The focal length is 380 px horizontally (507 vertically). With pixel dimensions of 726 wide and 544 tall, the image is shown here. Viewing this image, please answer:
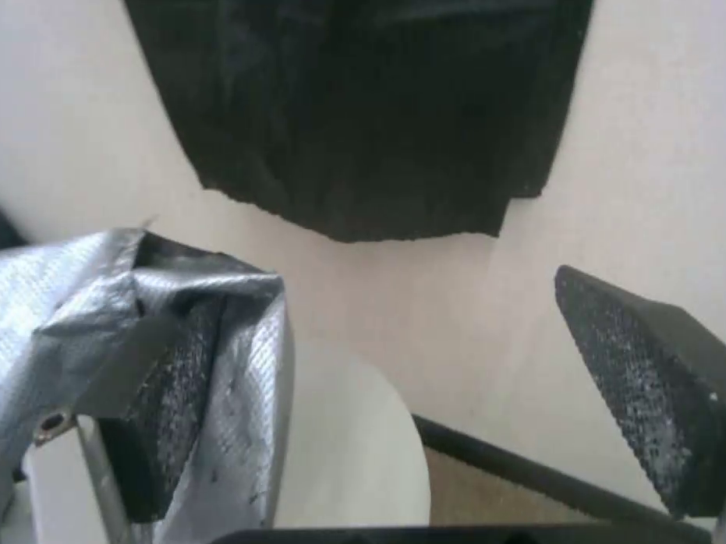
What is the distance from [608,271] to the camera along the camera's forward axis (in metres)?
0.337

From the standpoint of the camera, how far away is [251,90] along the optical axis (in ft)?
0.913

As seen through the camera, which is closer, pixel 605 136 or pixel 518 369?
pixel 605 136

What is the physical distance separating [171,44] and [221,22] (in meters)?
0.047

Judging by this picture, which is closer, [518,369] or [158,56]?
[158,56]

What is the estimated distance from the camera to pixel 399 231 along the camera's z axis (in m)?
0.314

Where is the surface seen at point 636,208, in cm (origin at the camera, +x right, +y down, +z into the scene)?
(21.5, -3.8, 29.4)

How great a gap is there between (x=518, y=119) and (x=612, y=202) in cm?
10.8

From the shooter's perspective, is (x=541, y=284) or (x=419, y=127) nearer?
(x=419, y=127)

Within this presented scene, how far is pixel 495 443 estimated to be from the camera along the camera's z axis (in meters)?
0.588

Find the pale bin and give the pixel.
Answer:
[354, 452]

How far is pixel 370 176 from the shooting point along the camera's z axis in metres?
0.286

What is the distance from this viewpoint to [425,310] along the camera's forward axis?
1.525 ft

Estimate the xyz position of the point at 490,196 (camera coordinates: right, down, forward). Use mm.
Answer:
(98, -44, 289)

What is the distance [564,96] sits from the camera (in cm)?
25.5

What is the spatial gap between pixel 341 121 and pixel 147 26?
0.151 m

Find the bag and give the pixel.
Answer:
(104, 304)

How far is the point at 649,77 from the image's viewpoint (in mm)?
241

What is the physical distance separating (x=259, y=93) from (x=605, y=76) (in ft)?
0.785
